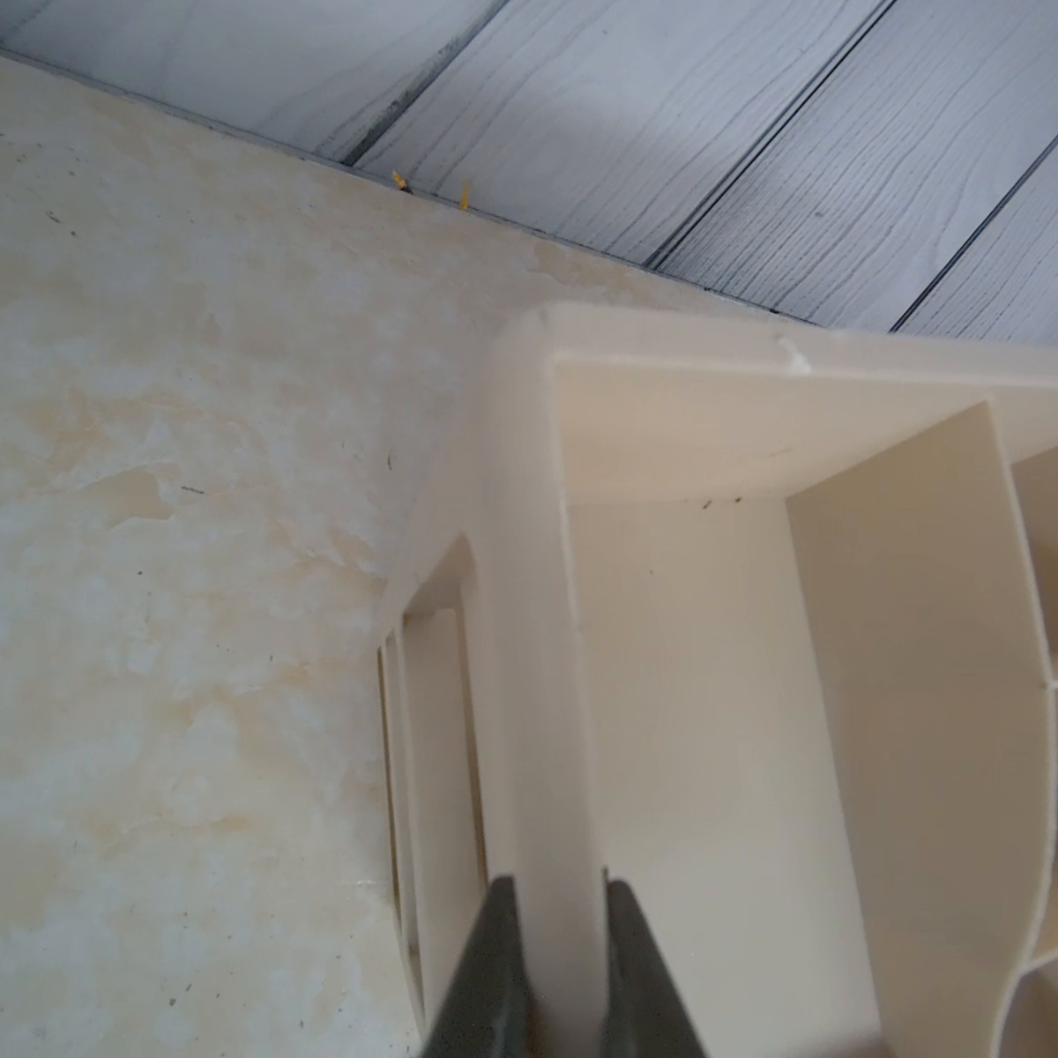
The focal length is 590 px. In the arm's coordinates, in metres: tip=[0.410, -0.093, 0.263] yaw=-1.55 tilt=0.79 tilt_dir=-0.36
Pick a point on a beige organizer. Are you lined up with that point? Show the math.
Beige organizer: pixel (790, 659)
Going straight down, the gripper lands at: (544, 895)
Offset right in the picture ≈ 0.099 m
Offset up in the picture ≈ 0.043 m
Picture right, in the arm's axes = (cos(yaw), sin(yaw)) = (cos(-1.55), sin(-1.55)) = (0.021, -1.000)
Picture up, in the arm's axes = (-sin(yaw), cos(yaw)) = (1.000, 0.021)
Move = offset right · picture right + offset up · picture up = 0.099 · (0.021, -1.000) + 0.043 · (1.000, 0.021) = (0.045, -0.098) m
Target = tip + move = (0.410, -0.093) + (0.045, -0.098) = (0.455, -0.191) m
Distance to move = √(0.045² + (-0.098)²) = 0.108 m
Lined up (within 0.02 m)? 0.108 ≥ 0.02, so no
